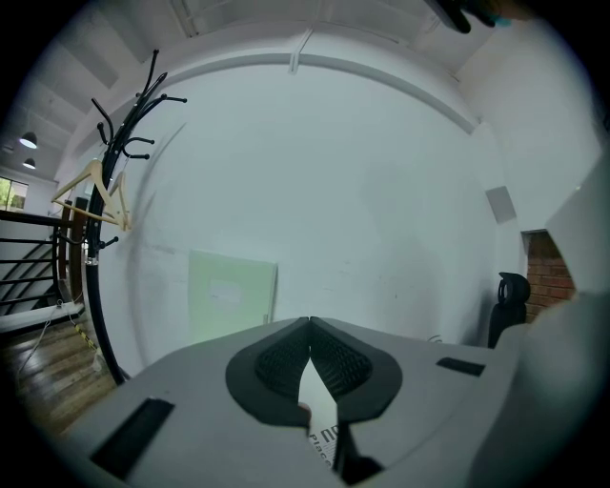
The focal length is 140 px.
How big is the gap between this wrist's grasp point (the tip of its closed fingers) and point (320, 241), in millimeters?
328

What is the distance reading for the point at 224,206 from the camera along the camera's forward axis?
42.0cm

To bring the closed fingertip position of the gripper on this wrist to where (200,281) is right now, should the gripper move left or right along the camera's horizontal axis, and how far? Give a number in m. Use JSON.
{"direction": "left", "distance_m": 0.289}

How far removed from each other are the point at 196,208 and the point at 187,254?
15.9 cm

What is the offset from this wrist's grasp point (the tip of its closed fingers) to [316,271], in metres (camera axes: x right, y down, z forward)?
(0.021, 0.024, 0.314)

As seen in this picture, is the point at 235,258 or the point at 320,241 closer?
the point at 235,258

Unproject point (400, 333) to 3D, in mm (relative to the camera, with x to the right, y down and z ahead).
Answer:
(344, 324, 429)

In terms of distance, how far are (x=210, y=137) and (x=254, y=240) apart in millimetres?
472

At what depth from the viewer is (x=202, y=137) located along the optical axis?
430 millimetres

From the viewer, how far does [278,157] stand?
43.8 centimetres

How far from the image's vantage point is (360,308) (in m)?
0.425

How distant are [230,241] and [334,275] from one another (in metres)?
0.335

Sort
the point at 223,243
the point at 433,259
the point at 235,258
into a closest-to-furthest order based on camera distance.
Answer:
the point at 235,258
the point at 223,243
the point at 433,259

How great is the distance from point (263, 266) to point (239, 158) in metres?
0.386

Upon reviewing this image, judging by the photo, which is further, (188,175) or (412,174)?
(412,174)

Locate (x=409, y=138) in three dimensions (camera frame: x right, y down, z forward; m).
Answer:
(0.458, -0.479, 0.479)

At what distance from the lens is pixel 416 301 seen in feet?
1.446

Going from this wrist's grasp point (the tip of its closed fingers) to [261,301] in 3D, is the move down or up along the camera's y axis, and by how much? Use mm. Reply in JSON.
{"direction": "down", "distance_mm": 90}

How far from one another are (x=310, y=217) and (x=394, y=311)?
1.406 ft

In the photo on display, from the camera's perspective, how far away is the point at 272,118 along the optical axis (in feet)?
1.465

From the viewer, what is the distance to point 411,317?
0.436 m

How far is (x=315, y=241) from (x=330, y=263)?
0.258 ft

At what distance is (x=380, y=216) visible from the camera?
1.467 ft

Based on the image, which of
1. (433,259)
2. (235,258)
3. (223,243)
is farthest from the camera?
(433,259)

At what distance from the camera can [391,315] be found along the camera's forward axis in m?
0.431

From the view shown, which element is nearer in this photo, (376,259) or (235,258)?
(235,258)

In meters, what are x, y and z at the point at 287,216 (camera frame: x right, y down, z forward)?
(-0.060, -0.086, 0.428)
